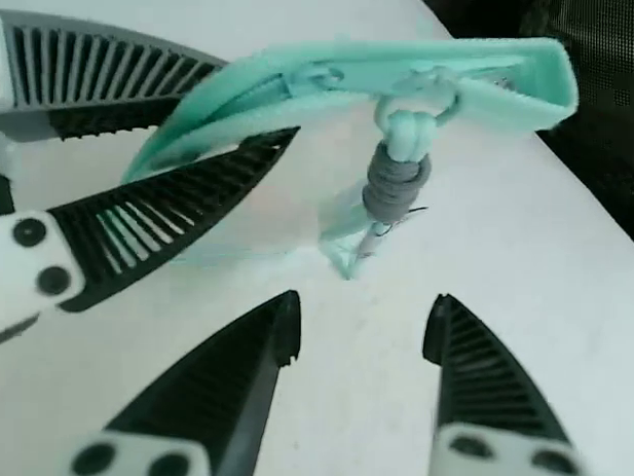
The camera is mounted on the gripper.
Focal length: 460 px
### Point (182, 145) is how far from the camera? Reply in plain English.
Somewhere near 12.2 centimetres.

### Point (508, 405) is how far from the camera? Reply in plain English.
Somewhere near 9.0 centimetres.

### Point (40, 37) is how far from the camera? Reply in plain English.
Somewhere near 10.1 centimetres.

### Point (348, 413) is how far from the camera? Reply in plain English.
Somewhere near 29.8 centimetres.

